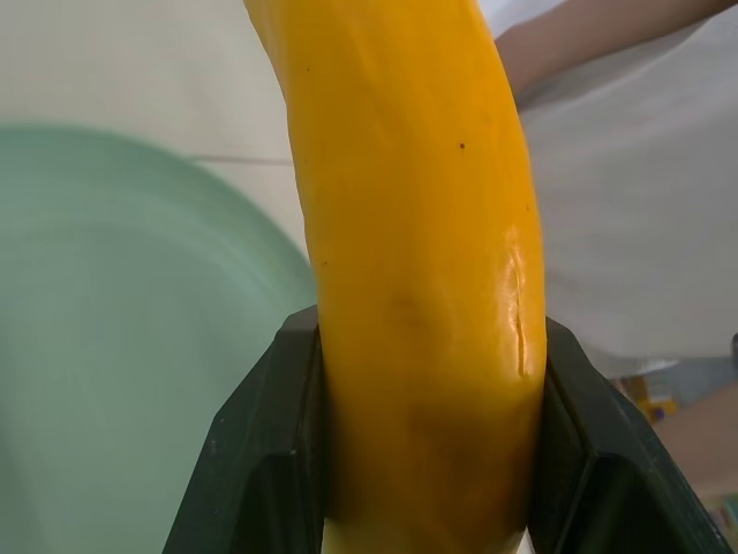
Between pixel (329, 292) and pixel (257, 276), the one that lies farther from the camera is pixel (257, 276).
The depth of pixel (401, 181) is 6.0cm.
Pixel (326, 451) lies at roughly 7.0cm from the camera.
